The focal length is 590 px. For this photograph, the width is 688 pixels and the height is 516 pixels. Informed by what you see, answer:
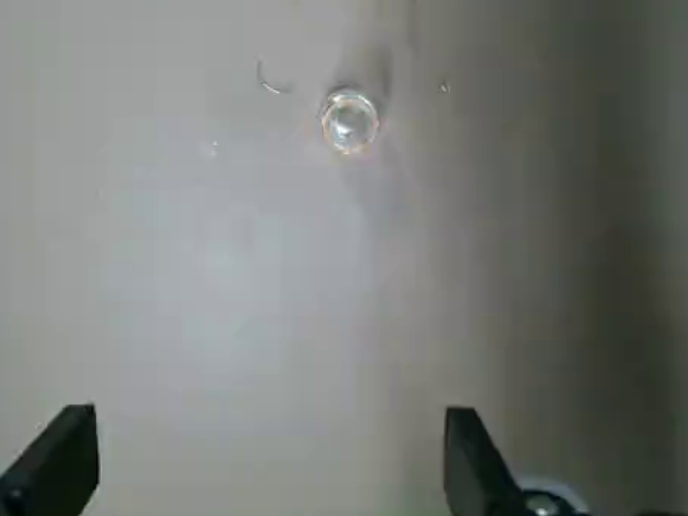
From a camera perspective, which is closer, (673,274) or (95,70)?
(95,70)

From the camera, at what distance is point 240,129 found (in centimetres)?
55.4

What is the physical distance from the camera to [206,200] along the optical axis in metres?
0.574

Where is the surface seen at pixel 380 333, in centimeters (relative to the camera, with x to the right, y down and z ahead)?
(3.7, 7.7, 61.8)

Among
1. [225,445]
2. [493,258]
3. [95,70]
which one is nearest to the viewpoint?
[95,70]

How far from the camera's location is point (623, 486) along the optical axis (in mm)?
675

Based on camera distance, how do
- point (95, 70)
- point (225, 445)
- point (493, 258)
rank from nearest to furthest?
point (95, 70)
point (493, 258)
point (225, 445)

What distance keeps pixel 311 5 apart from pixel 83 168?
0.887 feet

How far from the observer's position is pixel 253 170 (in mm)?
566

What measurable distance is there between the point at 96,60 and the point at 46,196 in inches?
5.69

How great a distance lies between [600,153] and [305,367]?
358mm

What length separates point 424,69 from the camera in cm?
54.3

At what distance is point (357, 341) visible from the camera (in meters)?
0.620

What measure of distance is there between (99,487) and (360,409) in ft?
1.017

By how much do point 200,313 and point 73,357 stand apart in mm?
148

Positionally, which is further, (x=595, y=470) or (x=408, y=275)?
(x=595, y=470)

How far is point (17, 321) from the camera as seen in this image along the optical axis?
0.605m

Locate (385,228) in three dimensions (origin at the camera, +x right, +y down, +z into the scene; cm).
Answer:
(4.0, -3.0, 58.6)

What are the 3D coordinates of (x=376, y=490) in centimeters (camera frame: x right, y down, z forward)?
(3.4, 25.6, 67.1)

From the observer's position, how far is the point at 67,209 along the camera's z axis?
573mm

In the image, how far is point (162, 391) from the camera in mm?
632

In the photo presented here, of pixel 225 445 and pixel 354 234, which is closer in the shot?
pixel 354 234

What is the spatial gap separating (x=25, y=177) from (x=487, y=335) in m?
0.491
